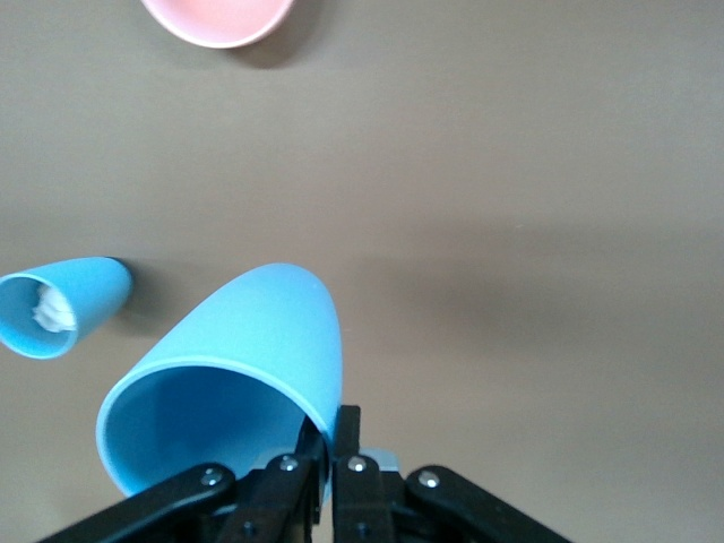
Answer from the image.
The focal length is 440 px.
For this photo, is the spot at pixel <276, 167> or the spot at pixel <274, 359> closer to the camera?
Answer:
The spot at pixel <274, 359>.
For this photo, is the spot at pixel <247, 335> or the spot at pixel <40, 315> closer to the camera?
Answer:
The spot at pixel <247, 335>.
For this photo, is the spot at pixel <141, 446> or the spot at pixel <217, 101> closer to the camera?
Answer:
The spot at pixel <141, 446>.
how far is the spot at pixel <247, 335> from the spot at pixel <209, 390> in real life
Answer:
69 mm.
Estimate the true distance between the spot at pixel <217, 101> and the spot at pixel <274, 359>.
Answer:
348 mm.
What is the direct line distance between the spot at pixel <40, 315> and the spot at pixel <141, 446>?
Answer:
344 mm.
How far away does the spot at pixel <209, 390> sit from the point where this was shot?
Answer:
192 mm.
